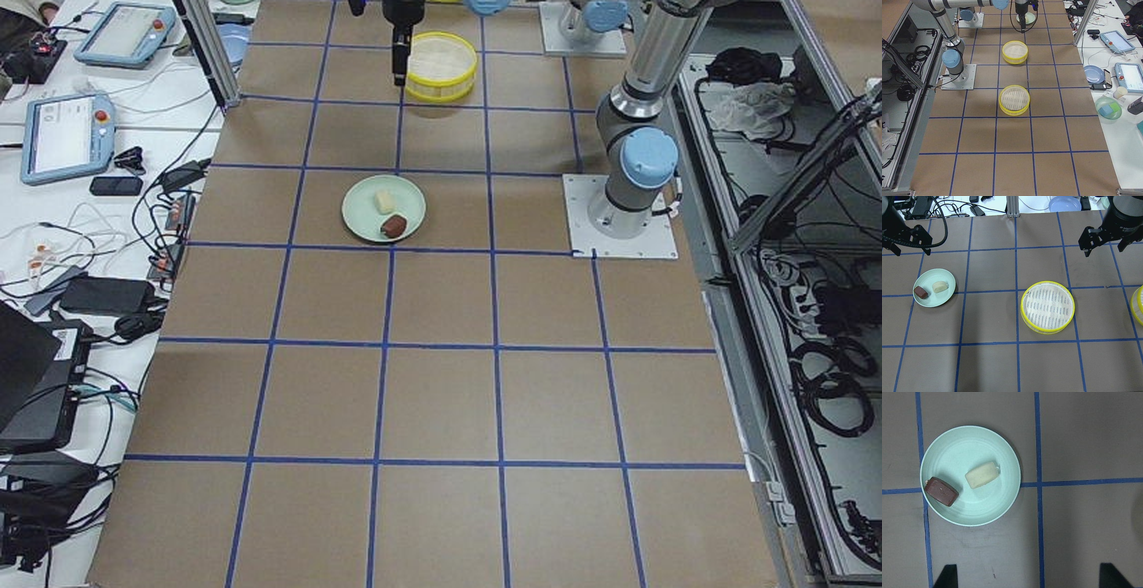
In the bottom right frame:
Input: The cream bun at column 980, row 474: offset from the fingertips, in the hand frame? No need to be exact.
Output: Estimate: 66 mm left, 47 mm up and 293 mm forward.
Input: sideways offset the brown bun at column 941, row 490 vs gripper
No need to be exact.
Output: Maybe 142 mm left.
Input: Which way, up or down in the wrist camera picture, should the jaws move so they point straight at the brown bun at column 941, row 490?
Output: Shift up.
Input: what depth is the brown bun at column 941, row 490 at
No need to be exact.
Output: I'd say 445 mm.
